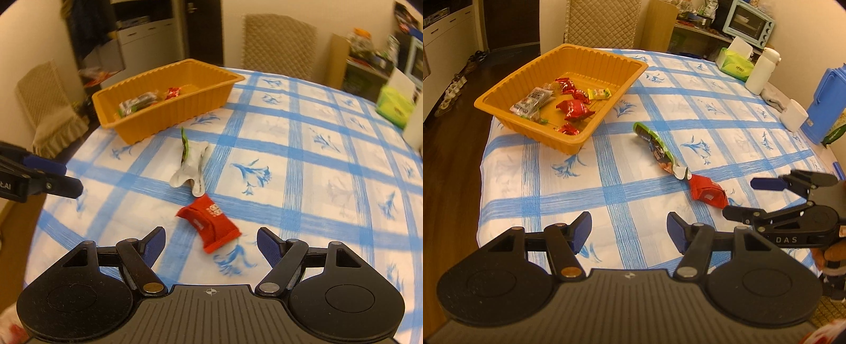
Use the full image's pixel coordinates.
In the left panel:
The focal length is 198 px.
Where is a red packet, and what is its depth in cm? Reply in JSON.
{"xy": [212, 225], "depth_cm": 19.4}
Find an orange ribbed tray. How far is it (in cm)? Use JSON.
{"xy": [185, 106], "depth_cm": 32.5}
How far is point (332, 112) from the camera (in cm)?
37.8
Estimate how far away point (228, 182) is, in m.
0.258
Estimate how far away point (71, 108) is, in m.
1.303
